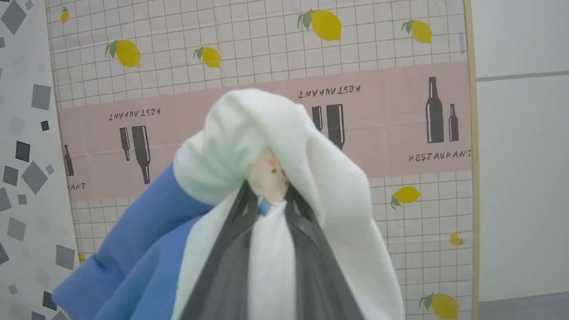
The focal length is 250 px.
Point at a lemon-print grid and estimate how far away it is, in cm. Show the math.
Location: (240, 22)
Edges: (50, 49), (462, 15)
Size in the image = sqrt((462 - 50)^2 + (49 - 15)^2) = 413 px
True size: about 125.9 cm
Distance = focal length * true size / size in the image = 250 * 125.9 / 413 = 76.2 cm
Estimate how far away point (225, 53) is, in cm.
75.2
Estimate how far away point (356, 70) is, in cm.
72.7
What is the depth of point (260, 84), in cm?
74.8
